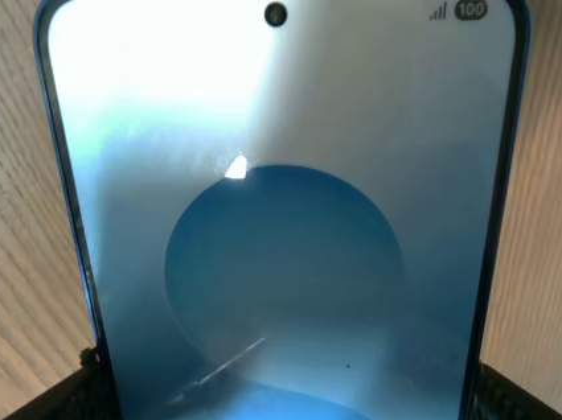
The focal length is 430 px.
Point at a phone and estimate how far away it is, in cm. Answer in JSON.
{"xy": [283, 131], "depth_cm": 7.1}
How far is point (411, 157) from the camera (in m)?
0.07
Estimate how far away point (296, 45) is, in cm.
6.6
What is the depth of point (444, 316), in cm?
8.1
